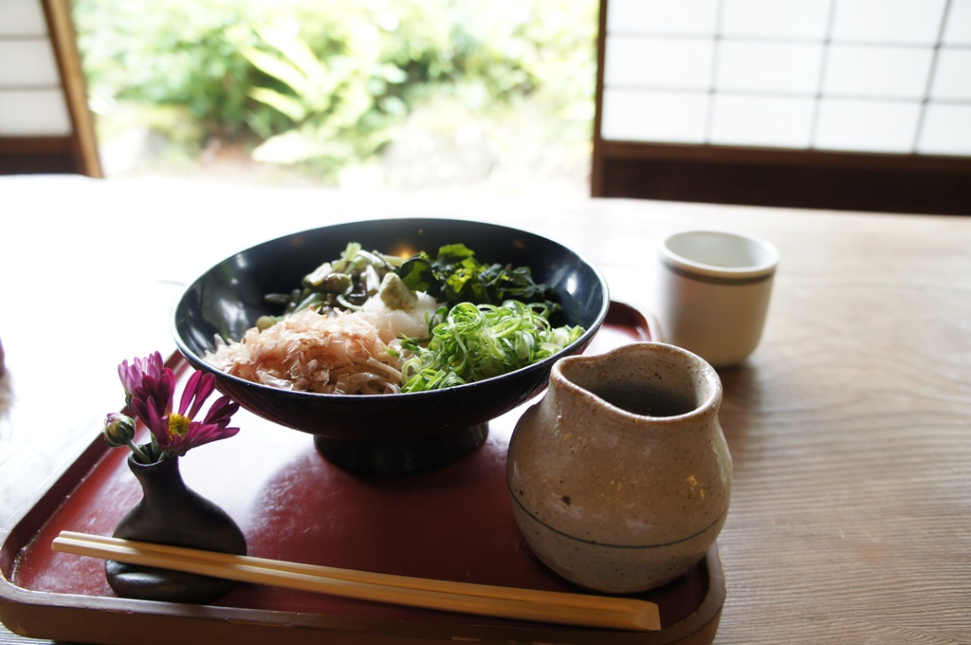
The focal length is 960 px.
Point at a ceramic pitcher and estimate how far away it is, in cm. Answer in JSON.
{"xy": [621, 468], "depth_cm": 32.8}
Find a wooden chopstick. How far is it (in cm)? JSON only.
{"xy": [376, 583], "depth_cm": 34.2}
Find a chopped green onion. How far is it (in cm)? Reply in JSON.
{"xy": [481, 343], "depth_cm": 39.8}
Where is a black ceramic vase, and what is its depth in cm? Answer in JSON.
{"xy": [173, 529], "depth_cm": 35.2}
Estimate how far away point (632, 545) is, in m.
0.328
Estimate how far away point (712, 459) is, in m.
0.336
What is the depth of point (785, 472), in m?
0.449
